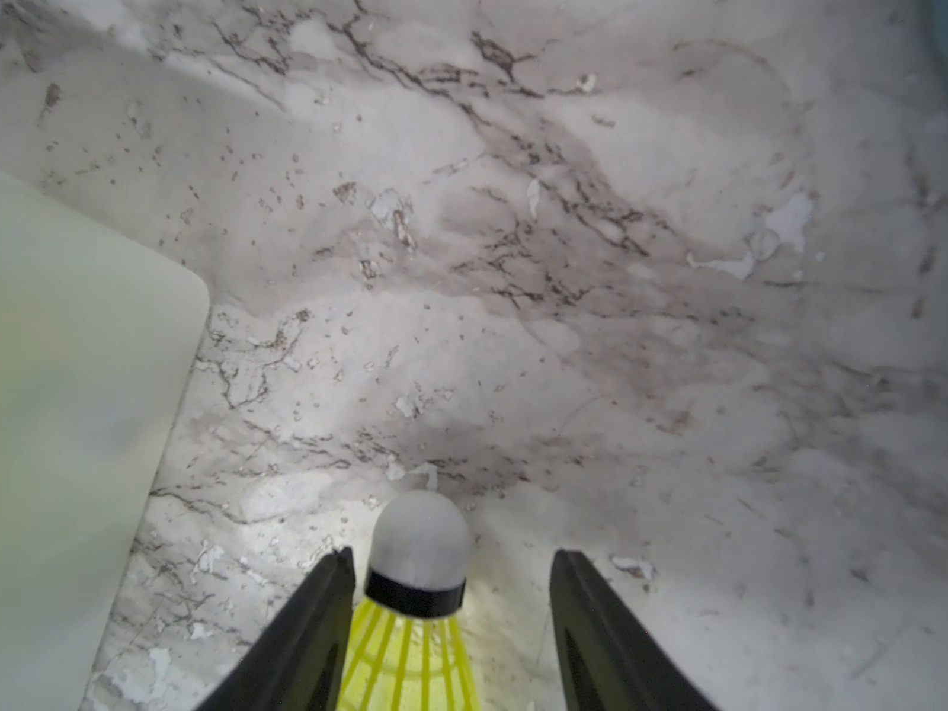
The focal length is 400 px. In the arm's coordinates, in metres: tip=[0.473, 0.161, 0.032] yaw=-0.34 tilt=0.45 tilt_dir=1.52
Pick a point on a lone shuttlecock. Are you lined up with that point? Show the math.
Lone shuttlecock: pixel (416, 554)
Where the gripper would land: (443, 580)
Offset right in the image ≈ -0.007 m
Offset up in the image ≈ 0.007 m
Image right, in the arm's axes = (cos(yaw), sin(yaw)) = (cos(-0.34), sin(-0.34)) = (0.943, -0.333)
Image up, in the arm's axes = (-sin(yaw), cos(yaw)) = (0.333, 0.943)
Move = offset right · image right + offset up · image up = -0.007 · (0.943, -0.333) + 0.007 · (0.333, 0.943) = (-0.004, 0.009) m
Target = tip + move = (0.473, 0.161) + (-0.004, 0.009) = (0.469, 0.170) m
Distance to move = √((-0.004)² + 0.009²) = 0.010 m
Lined up (within 0.02 m)? 0.010 < 0.02, so yes
